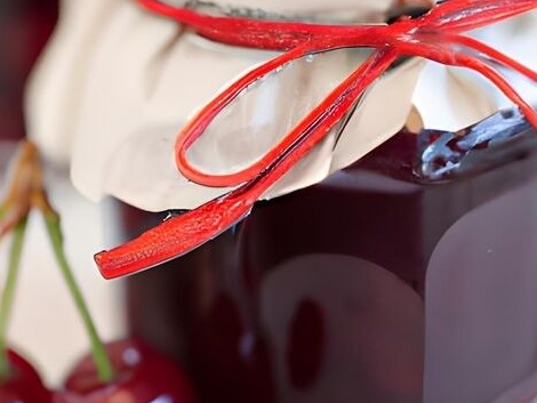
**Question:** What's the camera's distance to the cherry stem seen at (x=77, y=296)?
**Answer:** 22.6 centimeters

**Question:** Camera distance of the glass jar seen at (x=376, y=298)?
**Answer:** 20.9 centimeters

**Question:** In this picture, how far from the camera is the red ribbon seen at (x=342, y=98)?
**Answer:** 19.8 centimeters

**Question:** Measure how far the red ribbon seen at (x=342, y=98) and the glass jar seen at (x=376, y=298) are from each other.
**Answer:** 2.9 centimeters

